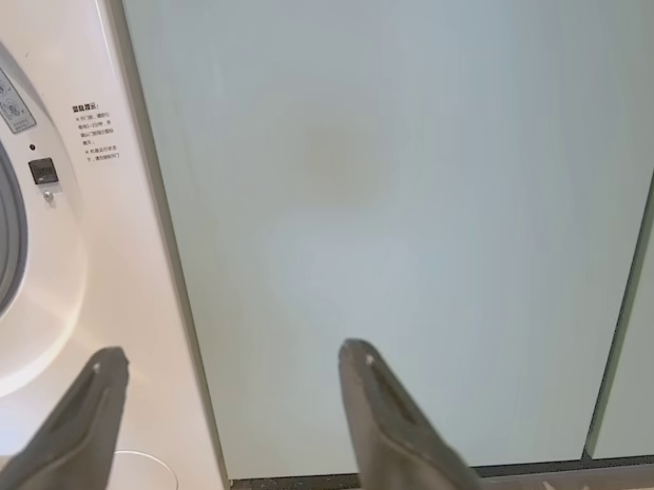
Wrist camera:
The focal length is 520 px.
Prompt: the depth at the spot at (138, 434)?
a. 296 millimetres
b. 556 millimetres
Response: b

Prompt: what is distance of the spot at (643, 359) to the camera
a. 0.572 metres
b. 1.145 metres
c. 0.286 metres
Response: a

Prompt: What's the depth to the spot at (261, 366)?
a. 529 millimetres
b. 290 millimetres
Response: a

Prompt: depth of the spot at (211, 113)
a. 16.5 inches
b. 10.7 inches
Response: a

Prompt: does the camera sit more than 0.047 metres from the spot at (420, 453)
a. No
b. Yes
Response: b

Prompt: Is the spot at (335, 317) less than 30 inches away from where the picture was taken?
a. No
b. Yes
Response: b

